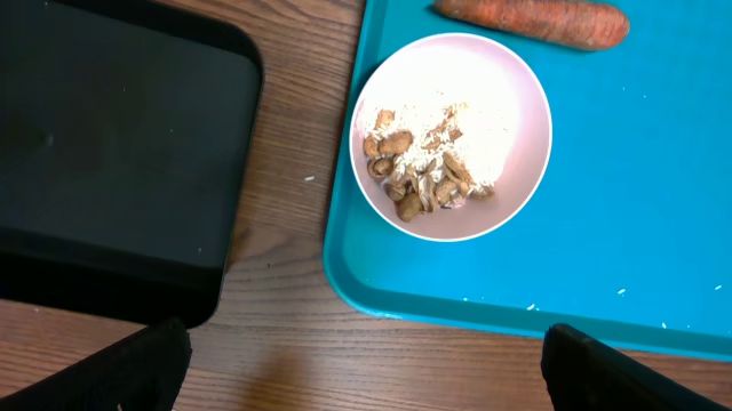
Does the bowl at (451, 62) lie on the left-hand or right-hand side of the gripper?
right
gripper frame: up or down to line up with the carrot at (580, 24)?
up
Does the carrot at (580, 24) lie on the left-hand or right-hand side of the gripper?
right
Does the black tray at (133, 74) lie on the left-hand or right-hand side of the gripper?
left
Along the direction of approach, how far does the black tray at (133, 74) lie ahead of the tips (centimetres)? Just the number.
17.3
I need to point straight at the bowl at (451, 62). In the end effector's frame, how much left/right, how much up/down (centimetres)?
right: 5.1, up: 5.3
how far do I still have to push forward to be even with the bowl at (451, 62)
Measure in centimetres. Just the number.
16.5
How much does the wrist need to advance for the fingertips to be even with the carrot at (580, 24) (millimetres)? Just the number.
184
